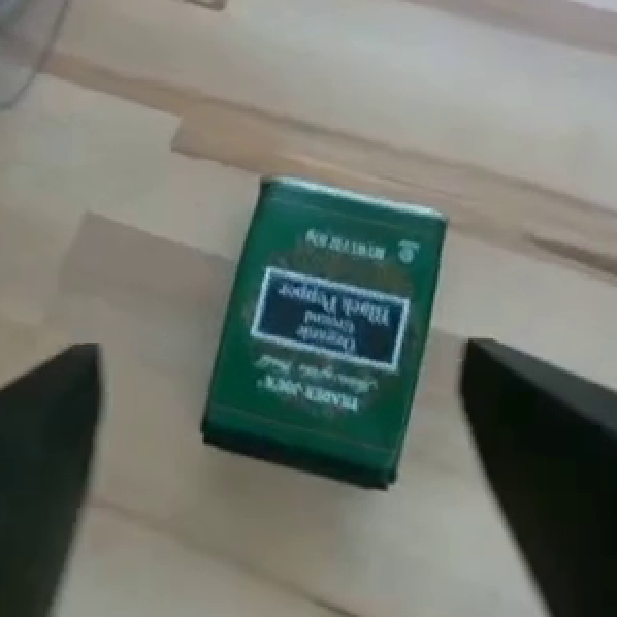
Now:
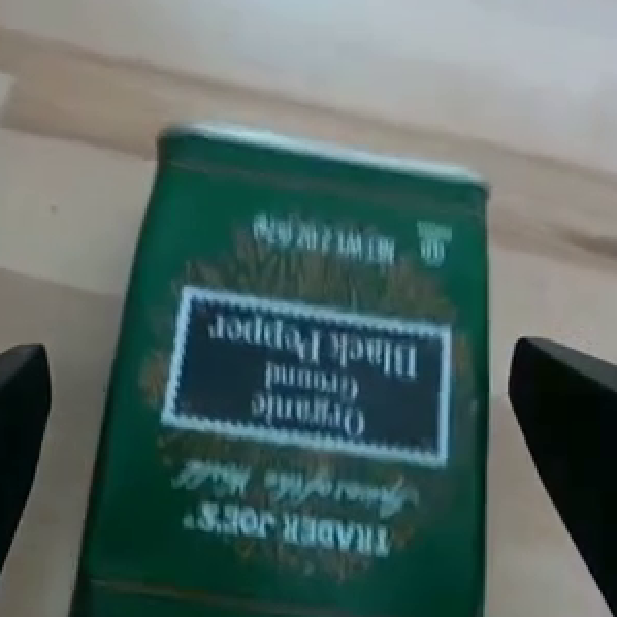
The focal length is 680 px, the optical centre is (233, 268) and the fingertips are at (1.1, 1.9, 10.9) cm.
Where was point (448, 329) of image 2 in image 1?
[408, 300]
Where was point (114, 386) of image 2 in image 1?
[228, 314]
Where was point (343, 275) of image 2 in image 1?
[352, 266]
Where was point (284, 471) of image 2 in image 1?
[309, 365]
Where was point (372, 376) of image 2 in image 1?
[362, 322]
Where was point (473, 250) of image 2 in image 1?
[431, 256]
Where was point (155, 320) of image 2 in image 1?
[251, 283]
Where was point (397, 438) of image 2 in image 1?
[370, 355]
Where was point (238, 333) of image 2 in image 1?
[293, 293]
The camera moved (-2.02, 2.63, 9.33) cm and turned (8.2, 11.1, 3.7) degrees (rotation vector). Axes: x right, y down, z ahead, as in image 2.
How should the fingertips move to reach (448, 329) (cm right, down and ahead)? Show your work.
In image 1: (408, 300)
Lens distortion: small
Without the rotation = (408, 300) rotated by (-8.2, -11.1, -3.7) degrees = (279, 390)
Disparity in x = 279 − 448 = -169 px
Pixels from centre = 279 − 233 = 46 px
Depth = (focal length × move right − pixels from centre × move ahead) ÷ disparity = (680 × (-2.02) − 46 × 9.33) ÷ (-169) = (-1373.6 − 429.18) ÷ (-169) = -1802.78 ÷ (-169) = 10.7 cm
Right of the camera = (x − centre x) × depth ÷ focal length = (448 − 233) × 10.7 ÷ 680 = 3.4 cm
Down from the camera = (y − centre y) × depth ÷ focal length = (329 − 268) × 10.7 ÷ 680 = 1.0 cm
From the fingertips = (right, down, depth) − fingertips = (3.4, 1.0, 10.7) − (1.1, 1.9, 10.9) = (2.3, -0.9, -0.2) cm
Between the fingers? maybe
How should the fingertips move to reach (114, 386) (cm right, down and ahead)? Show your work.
In image 1: (228, 314)
Lens distortion: small
Without the rotation = (228, 314) rotated by (-8.2, -11.1, -3.7) degrees = (99, 420)
Disparity in y = 420 − 386 = 34 px
Pixels from centre = 420 − 268 = 152 px
Depth = (focal length × move down − pixels from centre × move ahead) ÷ disparity = (680 × 2.63 − 152 × 9.33) ÷ 34 = (1788.4 − 1418.16) ÷ 34 = 370.24 ÷ 34 = 10.9 cm
Right of the camera = (x − centre x) × depth ÷ focal length = (114 − 233) × 10.9 ÷ 680 = -1.9 cm
Down from the camera = (y − centre y) × depth ÷ focal length = (386 − 268) × 10.9 ÷ 680 = 1.9 cm
From the fingertips = (right, down, depth) − fingertips = (-1.9, 1.9, 10.9) − (1.1, 1.9, 10.9) = (-3.0, 0.0, 0.0) cm
Between the fingers? maybe
